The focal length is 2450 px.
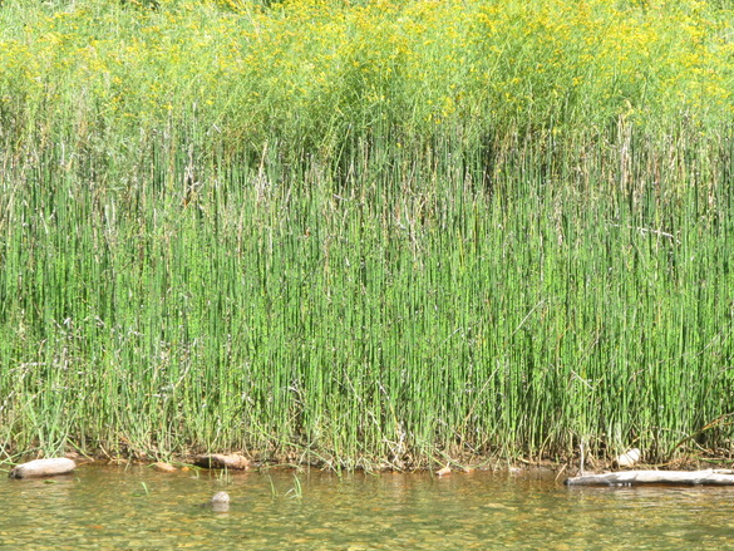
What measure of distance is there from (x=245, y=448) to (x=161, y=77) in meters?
5.83

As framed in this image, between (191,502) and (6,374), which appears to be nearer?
(191,502)

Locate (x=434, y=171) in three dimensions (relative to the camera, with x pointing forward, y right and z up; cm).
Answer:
(1123, 31, 48)

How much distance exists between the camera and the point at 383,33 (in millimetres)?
14755

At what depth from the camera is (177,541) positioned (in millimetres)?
7267

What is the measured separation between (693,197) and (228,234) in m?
2.01

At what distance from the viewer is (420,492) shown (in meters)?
8.67

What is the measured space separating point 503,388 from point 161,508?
6.39ft

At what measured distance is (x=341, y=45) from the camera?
598 inches

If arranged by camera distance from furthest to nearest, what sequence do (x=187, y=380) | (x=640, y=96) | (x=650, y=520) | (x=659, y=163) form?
1. (x=640, y=96)
2. (x=659, y=163)
3. (x=187, y=380)
4. (x=650, y=520)

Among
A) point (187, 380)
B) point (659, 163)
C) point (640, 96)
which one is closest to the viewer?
point (187, 380)

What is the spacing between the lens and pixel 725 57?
15.7 metres

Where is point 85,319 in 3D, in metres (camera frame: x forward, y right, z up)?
(10.05, -1.15, -0.18)

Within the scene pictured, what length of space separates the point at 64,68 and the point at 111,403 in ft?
21.0

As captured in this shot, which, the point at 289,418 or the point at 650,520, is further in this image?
the point at 289,418

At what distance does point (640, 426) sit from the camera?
377 inches

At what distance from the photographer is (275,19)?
19031 mm

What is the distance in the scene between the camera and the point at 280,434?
959 centimetres

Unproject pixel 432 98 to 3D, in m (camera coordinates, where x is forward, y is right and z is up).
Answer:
(14.09, 0.38, 1.02)

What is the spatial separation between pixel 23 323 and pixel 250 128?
4424mm

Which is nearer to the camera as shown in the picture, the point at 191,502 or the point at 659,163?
the point at 191,502

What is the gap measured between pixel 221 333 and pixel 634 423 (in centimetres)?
171

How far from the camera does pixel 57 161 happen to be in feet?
36.4
